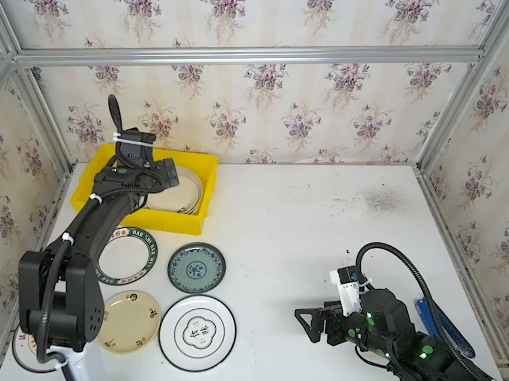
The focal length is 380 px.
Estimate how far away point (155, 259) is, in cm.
99.0
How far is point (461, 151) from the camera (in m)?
1.122
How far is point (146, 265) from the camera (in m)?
0.980
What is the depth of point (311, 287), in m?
0.960
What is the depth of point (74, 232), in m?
0.541
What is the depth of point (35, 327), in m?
0.496
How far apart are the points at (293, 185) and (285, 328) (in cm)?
47.8
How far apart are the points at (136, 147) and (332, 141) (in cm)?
73.5
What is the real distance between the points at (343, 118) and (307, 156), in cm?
17.7
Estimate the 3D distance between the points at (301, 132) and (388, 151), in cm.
31.7
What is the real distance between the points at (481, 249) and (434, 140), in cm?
37.2
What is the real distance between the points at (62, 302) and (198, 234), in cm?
56.8
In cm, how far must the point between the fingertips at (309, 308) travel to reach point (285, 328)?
9.3
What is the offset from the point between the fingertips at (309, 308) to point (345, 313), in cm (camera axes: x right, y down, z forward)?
4.9, -1.5, -9.1
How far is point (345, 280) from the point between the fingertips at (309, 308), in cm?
12.9
